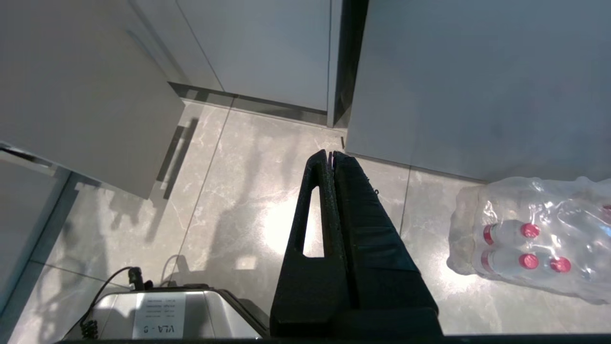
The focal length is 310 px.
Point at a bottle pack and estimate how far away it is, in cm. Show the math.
Pixel: (534, 239)
Endpoints: (528, 178), (528, 286)
Size in pixels = 286 - 178 = 108 px
True size ~ 25.2 cm
Depth = focal length * true size / size in pixels = 310 * 25.2 / 108 = 72.3 cm
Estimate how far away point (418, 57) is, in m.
0.494
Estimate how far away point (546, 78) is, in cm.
46.4
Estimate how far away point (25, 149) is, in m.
0.512
